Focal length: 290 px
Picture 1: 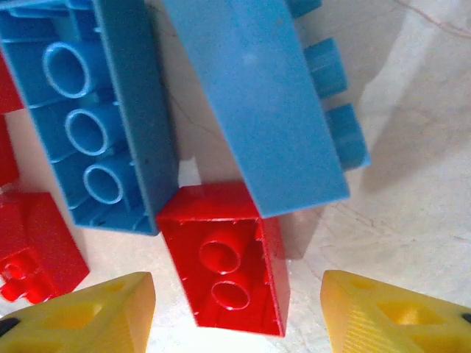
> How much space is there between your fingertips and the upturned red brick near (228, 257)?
~1.0 cm
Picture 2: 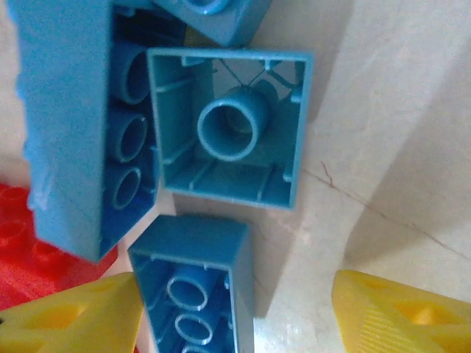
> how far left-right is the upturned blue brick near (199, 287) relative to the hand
Left by 1.1 cm
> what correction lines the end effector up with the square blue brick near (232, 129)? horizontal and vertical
Left by 0.1 cm, then up by 5.1 cm
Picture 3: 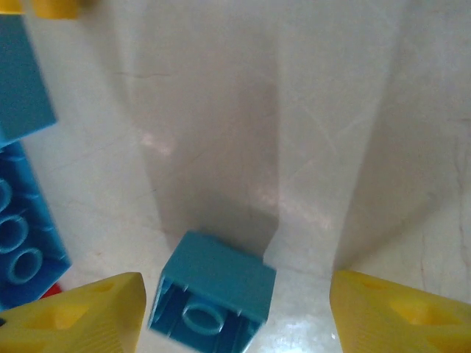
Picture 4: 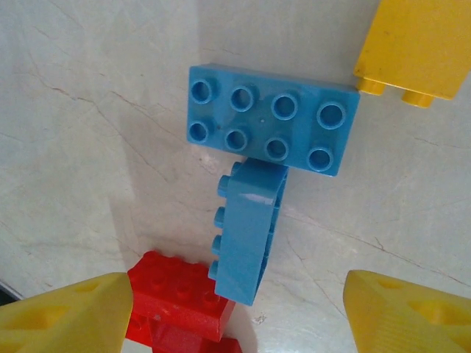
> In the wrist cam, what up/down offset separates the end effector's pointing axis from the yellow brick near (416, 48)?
Up by 6.9 cm
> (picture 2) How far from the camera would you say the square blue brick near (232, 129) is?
~7.4 cm
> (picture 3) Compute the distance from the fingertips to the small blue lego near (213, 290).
~1.2 cm
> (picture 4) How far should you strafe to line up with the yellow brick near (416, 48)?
Right by 5.5 cm
